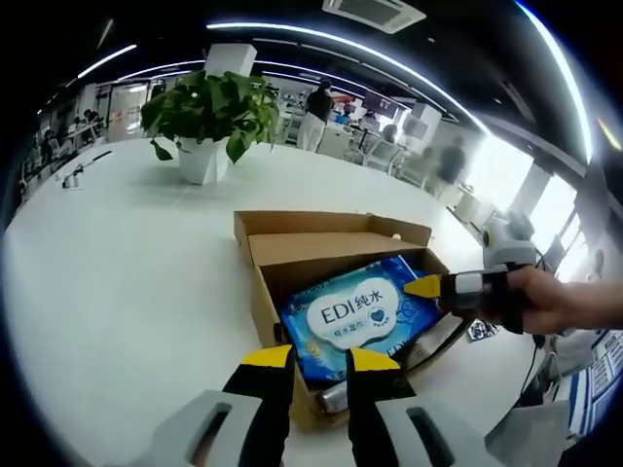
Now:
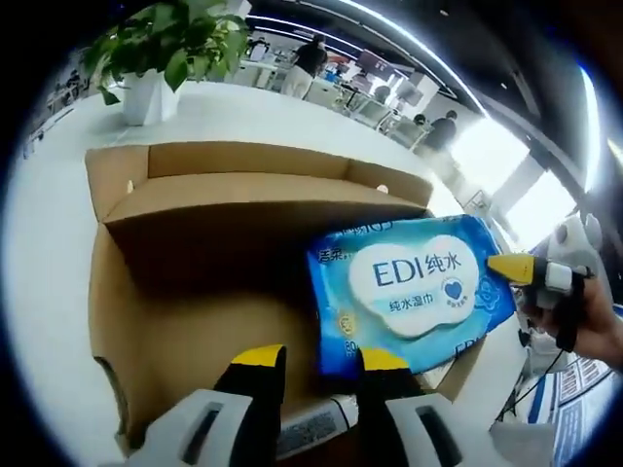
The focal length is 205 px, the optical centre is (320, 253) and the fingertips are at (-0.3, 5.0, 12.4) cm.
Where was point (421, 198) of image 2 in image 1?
[422, 240]
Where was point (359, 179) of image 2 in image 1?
[379, 231]
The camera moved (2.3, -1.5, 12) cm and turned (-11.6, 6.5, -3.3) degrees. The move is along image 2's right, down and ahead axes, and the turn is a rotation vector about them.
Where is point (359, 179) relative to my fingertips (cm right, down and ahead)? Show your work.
Same point in image 1: (379, 231)
Lens distortion: too large to triangulate
Depth by eye ≈ 30.1 cm
Right of the camera ≈ 6.0 cm
Down from the camera ≈ -11.5 cm
Offset = (right, down, depth) − fingertips = (6.0, -11.5, 30.1) − (-0.3, 5.0, 12.4) = (6.3, -16.5, 17.7) cm
Between the fingers? no
